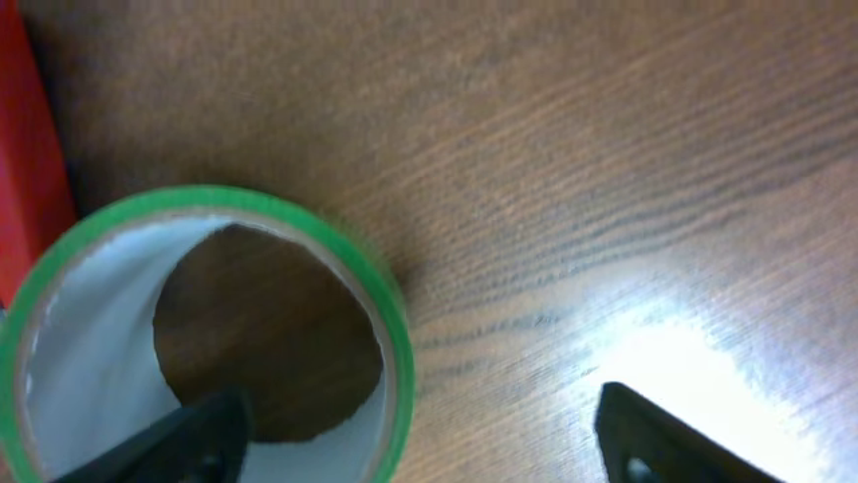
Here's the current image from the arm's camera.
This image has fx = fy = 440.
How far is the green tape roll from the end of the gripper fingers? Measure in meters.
0.084 meters.
